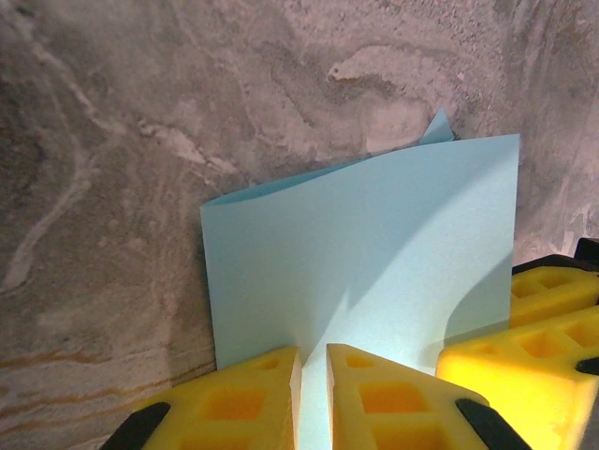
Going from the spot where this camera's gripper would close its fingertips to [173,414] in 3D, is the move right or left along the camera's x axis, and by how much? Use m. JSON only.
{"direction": "left", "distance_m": 0.023}

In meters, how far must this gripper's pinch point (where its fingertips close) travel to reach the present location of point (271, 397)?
0.029

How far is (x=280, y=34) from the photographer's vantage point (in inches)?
2.50

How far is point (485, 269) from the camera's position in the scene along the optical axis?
0.120 meters

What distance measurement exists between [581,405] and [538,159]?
115 mm

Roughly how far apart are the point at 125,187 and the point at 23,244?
0.049 ft

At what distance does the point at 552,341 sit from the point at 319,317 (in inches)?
2.77

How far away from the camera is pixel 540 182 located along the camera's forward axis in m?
0.180

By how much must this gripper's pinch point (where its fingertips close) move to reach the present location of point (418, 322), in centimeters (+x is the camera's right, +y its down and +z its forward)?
(3.5, -0.4, 2.4)

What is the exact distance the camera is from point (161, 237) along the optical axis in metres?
0.060

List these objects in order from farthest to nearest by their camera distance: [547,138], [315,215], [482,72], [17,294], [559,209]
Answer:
[559,209]
[547,138]
[482,72]
[315,215]
[17,294]

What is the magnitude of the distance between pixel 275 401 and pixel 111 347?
29 millimetres

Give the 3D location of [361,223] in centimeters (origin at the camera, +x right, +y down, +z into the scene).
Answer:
(1.5, -0.1, 9.3)

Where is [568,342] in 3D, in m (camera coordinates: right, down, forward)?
(0.075, 0.033, 0.103)

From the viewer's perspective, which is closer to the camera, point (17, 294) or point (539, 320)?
point (17, 294)

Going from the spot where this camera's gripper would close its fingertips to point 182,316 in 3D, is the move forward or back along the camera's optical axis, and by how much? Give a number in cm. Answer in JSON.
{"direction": "back", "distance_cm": 2.5}

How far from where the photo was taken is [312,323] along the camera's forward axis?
9.2cm

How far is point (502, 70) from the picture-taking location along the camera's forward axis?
120mm

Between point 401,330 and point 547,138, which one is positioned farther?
point 547,138

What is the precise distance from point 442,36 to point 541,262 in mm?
102

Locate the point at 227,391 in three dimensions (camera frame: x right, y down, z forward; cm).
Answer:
(-1.5, 3.2, 7.0)

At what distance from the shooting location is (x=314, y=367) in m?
0.098

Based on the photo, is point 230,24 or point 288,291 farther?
point 288,291

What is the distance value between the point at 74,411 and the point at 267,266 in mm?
41

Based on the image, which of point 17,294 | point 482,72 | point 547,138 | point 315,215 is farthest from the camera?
point 547,138

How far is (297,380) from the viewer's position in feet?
0.277

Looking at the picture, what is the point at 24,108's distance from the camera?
1.74 inches
